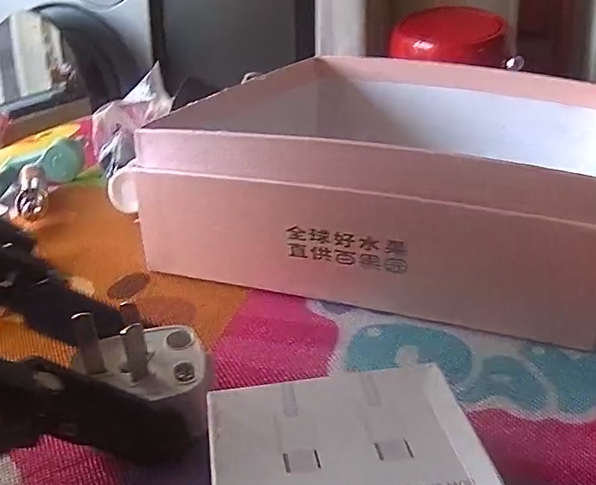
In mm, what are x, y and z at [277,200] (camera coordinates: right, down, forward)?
(-8, -17, 249)

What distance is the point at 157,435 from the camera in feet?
0.572

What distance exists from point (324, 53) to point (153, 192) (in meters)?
1.074

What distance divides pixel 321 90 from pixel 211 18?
1.021m

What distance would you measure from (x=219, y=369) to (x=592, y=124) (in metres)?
0.272

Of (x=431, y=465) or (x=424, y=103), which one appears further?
(x=424, y=103)

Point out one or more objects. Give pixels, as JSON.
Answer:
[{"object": "white cable box", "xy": [355, 470]}]

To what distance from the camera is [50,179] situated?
0.423m

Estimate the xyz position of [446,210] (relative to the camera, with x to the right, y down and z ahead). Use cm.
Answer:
(5.2, -1.2, 22.2)

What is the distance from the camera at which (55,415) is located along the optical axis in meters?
0.148

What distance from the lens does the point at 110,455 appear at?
18.5 cm

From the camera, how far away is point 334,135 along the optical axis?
1.422 ft

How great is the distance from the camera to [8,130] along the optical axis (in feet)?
5.221

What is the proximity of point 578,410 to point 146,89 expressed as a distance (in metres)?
0.399

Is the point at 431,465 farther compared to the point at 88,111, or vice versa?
the point at 88,111

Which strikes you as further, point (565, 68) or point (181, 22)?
point (565, 68)

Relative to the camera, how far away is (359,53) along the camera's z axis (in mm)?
1257

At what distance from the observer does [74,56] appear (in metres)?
1.297
